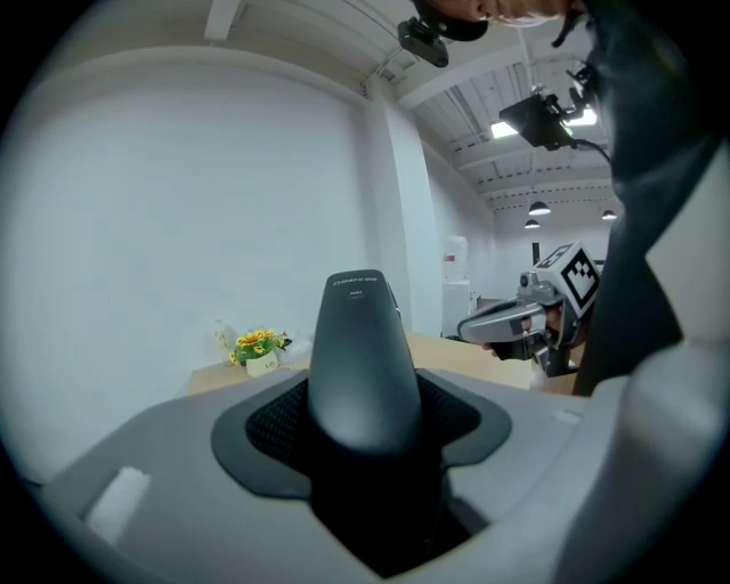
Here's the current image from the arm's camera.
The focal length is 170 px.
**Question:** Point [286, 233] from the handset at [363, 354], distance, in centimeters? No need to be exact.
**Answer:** Approx. 90 centimeters.

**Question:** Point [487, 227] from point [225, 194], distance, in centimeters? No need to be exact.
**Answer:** Approx. 465 centimeters.

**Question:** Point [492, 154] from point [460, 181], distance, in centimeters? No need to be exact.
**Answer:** Approx. 69 centimeters.

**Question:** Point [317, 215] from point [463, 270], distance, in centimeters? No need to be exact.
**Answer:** Approx. 146 centimeters.

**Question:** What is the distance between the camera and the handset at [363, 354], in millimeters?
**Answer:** Approx. 95 millimeters.

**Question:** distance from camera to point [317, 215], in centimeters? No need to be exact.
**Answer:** Approx. 92 centimeters.

